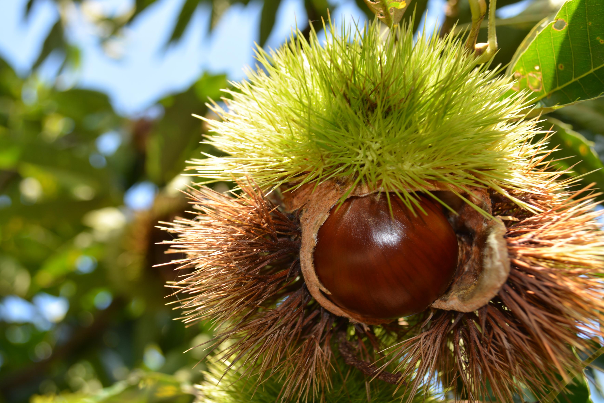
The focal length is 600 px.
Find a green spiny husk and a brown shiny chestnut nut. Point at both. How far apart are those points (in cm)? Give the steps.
Green spiny husk: at (373, 115), depth ≈ 11.8 cm
Brown shiny chestnut nut: at (386, 255), depth ≈ 11.8 cm
Offset in the image plane ≈ 2.8 cm
Depth offset = 11.8 - 11.8 = 0.0 cm
Straight-line distance = sqrt(offset in the image plane^2 + depth offset^2) = sqrt(2.8^2 + 0.0^2) = 2.8 cm
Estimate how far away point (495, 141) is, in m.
0.117
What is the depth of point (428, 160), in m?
0.116
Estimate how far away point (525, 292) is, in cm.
11.1
